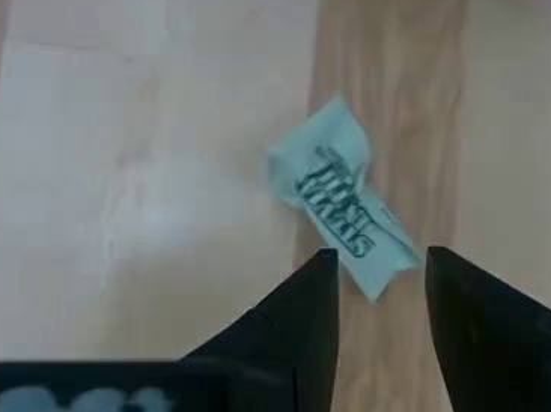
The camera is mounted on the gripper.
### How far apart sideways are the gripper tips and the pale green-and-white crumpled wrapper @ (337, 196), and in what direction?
It comes to 0.012 m to the left.

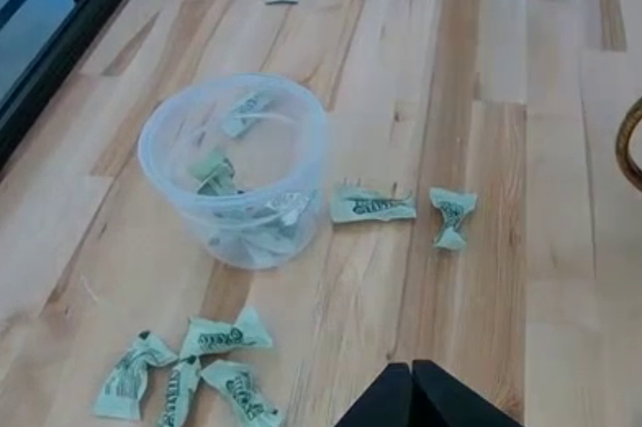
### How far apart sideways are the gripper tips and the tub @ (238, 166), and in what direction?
It comes to 0.100 m to the left.

